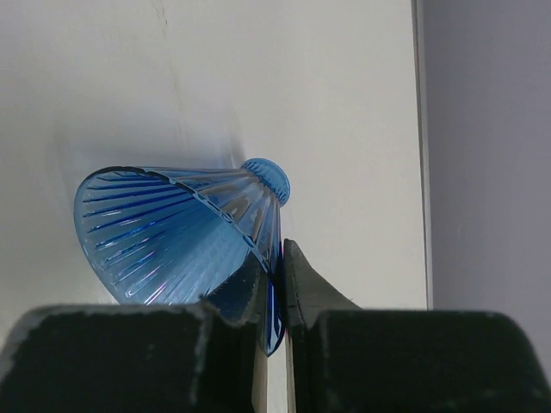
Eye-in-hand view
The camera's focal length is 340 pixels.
(1) Where along the depth axis is the blue dripper near x=173, y=233, counting from the camera? (in mm)
Solution: Roughly 168 millimetres
(2) Going by depth from the camera, is the spot at pixel x=65, y=168 the nearer one relative to the spot at pixel x=394, y=152? (Y/N)
Solution: Y
(3) Estimate the true distance between the spot at pixel x=316, y=249 and the blue dripper near x=173, y=233. (in mm)
Solution: Roughly 112 millimetres
(4) Roughly how much farther back than the spot at pixel x=118, y=203 is the spot at pixel x=398, y=174? (in mm)
Solution: Roughly 149 millimetres
(5) What's nearer the camera in this picture, the spot at pixel x=271, y=41 or the spot at pixel x=316, y=249?
Solution: The spot at pixel x=271, y=41
(6) Is the gap between the camera and the spot at pixel x=246, y=367 smaller than 110 millimetres? (Y/N)
Solution: Y
